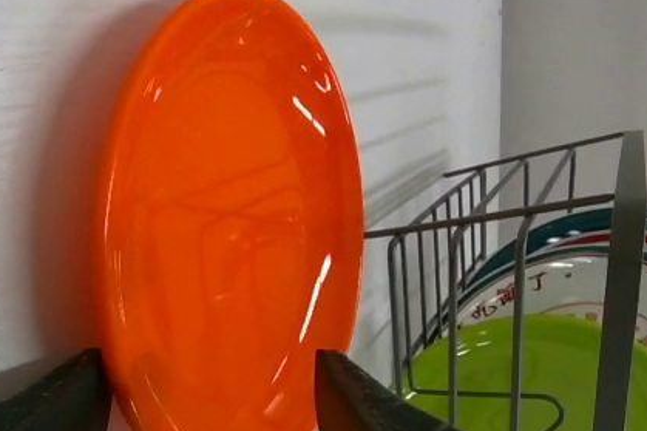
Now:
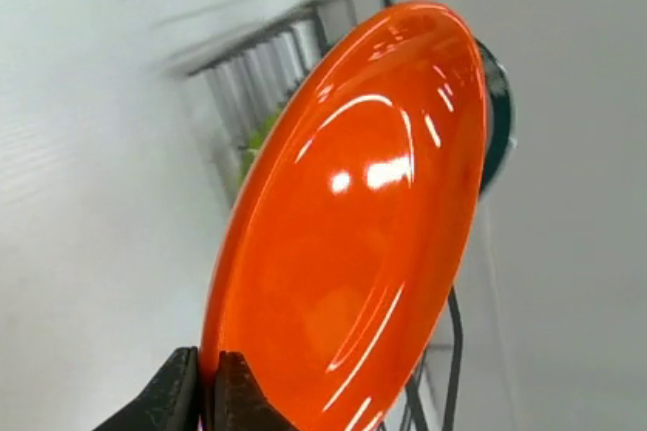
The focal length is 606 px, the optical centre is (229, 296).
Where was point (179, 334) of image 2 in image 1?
out of view
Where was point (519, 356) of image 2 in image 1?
out of view
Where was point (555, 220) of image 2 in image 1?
out of view
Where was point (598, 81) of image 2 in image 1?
out of view
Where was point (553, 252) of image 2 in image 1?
out of view
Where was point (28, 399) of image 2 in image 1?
out of view
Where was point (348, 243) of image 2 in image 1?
out of view
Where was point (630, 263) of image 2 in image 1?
out of view
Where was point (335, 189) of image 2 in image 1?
out of view
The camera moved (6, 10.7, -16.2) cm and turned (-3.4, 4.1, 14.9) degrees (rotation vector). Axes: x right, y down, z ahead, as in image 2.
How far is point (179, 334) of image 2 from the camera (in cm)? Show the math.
Same point in image 1: out of view, so can't triangulate
Estimated depth ≈ 39.7 cm
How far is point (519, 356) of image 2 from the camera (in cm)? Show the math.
Same point in image 1: out of view, so can't triangulate
Estimated depth ≈ 94.0 cm
